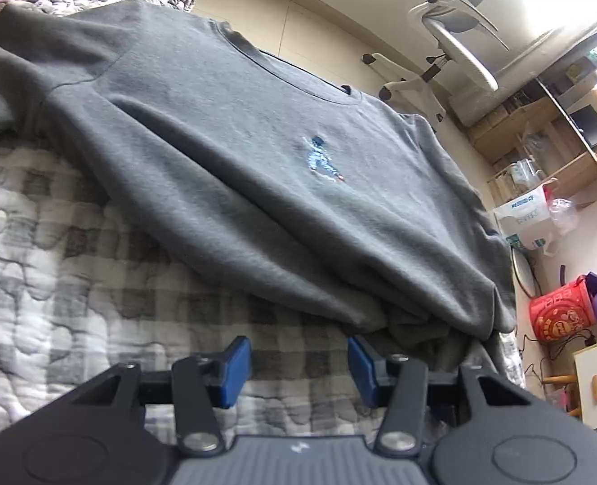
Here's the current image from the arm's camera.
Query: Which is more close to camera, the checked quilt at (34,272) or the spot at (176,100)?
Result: The checked quilt at (34,272).
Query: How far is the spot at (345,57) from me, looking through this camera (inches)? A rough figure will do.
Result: Around 58 inches.
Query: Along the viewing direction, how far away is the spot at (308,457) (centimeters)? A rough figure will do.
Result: Around 5 centimeters.
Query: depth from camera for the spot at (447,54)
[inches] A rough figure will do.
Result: Around 49 inches.
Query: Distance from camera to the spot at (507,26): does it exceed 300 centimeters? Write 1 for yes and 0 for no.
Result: 0
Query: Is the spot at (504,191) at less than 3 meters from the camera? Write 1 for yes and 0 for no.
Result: 1
